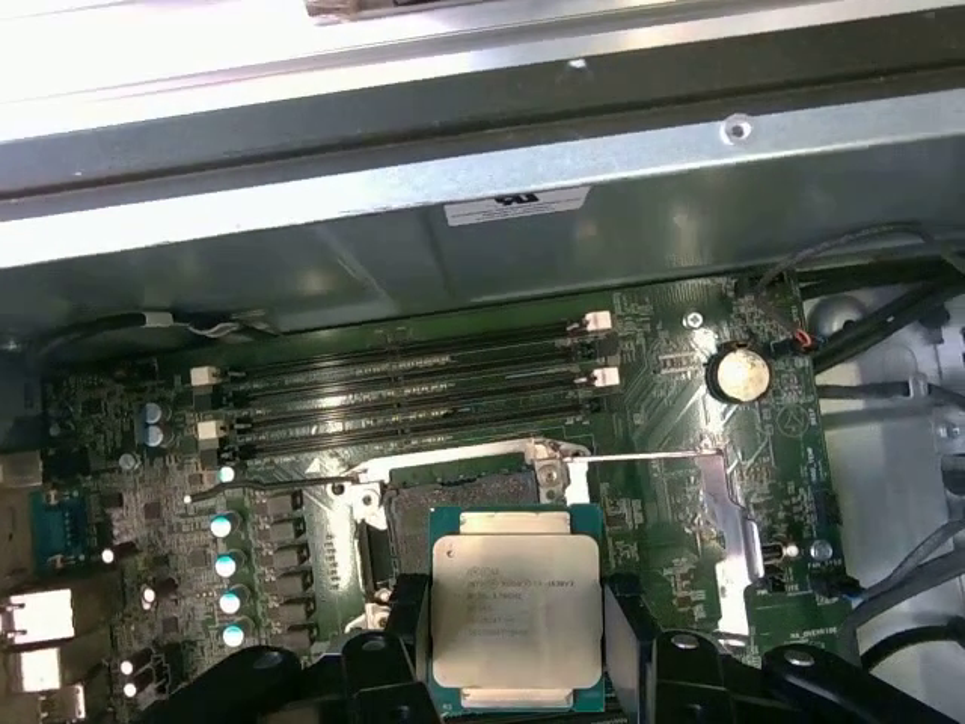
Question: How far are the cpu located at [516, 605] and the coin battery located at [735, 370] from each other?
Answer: 13 cm

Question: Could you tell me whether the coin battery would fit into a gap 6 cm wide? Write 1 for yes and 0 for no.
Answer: 1

